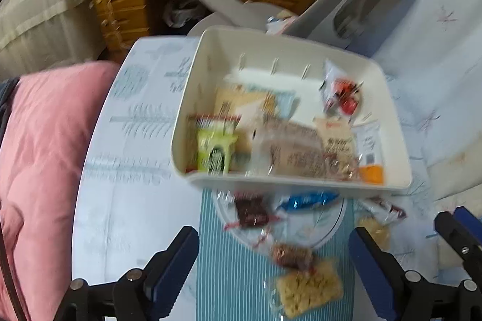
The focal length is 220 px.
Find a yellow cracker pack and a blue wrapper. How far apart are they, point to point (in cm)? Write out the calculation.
Yellow cracker pack: at (309, 288), depth: about 25.7 cm
Blue wrapper: at (305, 199), depth: about 28.1 cm
Gap in the image plane: about 11.5 cm
Depth gap = 28.1 - 25.7 = 2.4 cm
Distance = sqrt(gap in the image plane^2 + depth gap^2) = sqrt(11.5^2 + 2.4^2) = 11.7 cm
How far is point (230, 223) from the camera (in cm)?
29.2
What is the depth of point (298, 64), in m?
0.37
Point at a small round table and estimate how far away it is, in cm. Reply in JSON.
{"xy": [128, 179], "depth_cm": 27.7}
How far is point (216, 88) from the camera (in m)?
0.33
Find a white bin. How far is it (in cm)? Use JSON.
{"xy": [399, 150], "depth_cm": 30.3}
